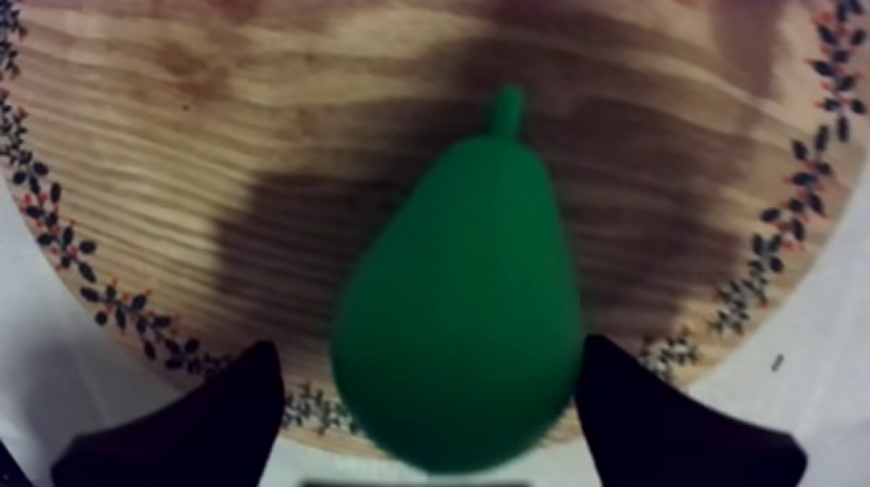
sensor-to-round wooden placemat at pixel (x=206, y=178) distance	13.4 cm.
